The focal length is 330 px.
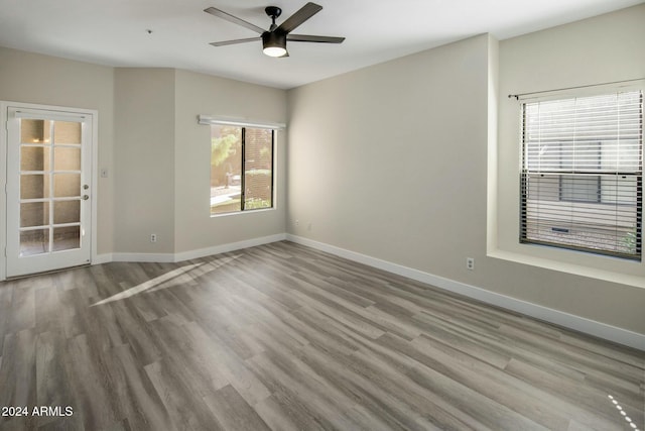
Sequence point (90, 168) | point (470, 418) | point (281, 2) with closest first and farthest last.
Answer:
1. point (470, 418)
2. point (281, 2)
3. point (90, 168)

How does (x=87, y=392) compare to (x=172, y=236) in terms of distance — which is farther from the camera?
(x=172, y=236)

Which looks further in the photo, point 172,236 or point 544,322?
point 172,236

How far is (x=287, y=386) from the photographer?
83.5 inches

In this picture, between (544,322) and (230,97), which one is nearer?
(544,322)

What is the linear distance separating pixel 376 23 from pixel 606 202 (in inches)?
104

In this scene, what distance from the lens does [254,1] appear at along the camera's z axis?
106 inches

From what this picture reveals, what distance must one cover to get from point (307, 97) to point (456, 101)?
2.66 m

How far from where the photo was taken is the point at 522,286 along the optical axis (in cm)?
320

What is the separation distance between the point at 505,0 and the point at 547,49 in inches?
33.9

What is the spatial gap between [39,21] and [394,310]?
433 centimetres

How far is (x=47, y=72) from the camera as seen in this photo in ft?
13.3

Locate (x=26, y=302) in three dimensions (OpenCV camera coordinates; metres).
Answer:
(-2.96, 0.87, 3.33)

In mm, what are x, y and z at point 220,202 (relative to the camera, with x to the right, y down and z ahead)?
(-1681, -215, 5465)

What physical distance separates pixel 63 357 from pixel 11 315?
3.89ft

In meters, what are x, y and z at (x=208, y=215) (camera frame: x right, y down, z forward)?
(-1.77, 0.00, 5.13)

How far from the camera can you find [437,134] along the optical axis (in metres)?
3.76

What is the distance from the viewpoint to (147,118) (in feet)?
15.2

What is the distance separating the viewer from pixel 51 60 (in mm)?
4074

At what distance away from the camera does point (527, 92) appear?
130 inches

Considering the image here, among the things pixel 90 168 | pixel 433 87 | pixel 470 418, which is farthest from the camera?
pixel 90 168

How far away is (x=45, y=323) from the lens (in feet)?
9.52

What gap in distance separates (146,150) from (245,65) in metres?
1.83
